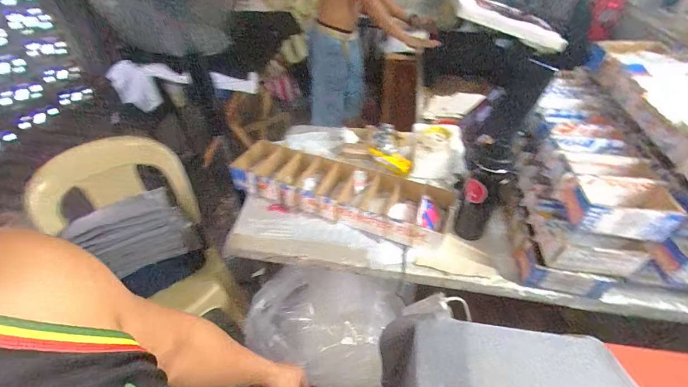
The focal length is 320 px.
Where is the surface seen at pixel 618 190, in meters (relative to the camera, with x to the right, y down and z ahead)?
(0.549, -0.006, 0.640)

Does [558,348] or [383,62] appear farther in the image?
[383,62]

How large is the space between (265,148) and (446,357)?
0.80m

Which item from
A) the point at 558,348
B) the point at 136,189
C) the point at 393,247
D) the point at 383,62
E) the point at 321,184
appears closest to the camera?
the point at 558,348

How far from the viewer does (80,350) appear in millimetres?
192

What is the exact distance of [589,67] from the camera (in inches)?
38.23

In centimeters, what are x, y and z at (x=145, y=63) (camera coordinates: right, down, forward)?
(-95.6, -62.4, 153.6)

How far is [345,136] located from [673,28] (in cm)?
111.9

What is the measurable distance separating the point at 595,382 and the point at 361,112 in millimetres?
2552

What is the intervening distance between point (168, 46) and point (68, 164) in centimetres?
66.8

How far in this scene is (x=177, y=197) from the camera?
121.1 cm

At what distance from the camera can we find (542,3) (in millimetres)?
1628

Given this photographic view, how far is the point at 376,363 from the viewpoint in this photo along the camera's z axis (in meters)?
0.86

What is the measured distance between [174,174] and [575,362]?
4.109ft

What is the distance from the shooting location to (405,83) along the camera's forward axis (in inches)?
94.28

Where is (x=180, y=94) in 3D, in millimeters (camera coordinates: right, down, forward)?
(-1052, -636, 2053)

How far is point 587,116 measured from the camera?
0.83 metres

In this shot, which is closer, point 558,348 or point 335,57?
point 558,348

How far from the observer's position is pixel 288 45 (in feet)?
7.89

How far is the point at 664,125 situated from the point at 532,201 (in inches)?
11.78

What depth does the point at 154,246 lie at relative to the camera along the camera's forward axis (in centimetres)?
103.4

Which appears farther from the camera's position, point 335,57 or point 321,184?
point 335,57

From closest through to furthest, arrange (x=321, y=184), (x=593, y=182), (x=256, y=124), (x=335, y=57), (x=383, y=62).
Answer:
(x=593, y=182) → (x=321, y=184) → (x=335, y=57) → (x=383, y=62) → (x=256, y=124)
